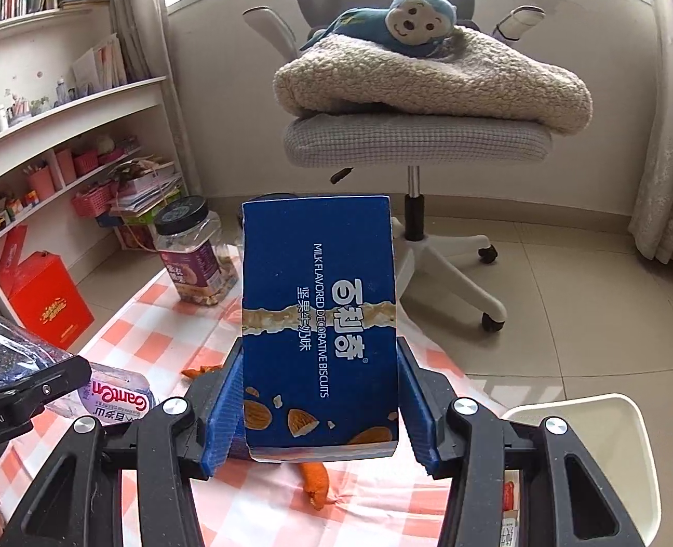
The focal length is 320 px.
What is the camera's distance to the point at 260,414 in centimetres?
10.3

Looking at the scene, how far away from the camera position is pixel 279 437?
102 mm

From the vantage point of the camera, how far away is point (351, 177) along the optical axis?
126.7cm

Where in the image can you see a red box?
[45,307]

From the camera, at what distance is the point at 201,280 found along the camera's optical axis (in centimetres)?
48.1

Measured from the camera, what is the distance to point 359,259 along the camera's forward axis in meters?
0.111

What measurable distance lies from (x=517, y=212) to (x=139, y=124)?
1.726m

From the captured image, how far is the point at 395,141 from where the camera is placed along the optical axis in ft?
1.356

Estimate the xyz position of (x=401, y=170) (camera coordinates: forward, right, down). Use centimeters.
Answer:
(119.9, 25.7, -40.3)

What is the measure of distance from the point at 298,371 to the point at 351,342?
0.021 meters

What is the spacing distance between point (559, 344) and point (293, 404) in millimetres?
812

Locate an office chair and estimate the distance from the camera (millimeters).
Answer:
(416, 135), 410 millimeters

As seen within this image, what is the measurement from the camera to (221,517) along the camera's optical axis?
236mm

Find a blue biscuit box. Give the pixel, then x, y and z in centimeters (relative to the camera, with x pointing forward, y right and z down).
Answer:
[320,322], at (10.7, -0.5, 1.7)

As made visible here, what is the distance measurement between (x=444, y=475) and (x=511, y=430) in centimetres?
2.4

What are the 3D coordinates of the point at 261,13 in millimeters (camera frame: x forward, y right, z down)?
(448, -136, -496)

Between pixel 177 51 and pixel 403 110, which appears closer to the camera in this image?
pixel 403 110

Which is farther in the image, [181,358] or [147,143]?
[147,143]

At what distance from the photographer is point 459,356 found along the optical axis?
0.686m

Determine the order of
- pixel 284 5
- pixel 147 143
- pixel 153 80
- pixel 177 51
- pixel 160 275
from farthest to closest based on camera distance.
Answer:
pixel 147 143, pixel 177 51, pixel 153 80, pixel 284 5, pixel 160 275

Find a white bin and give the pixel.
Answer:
(603, 447)
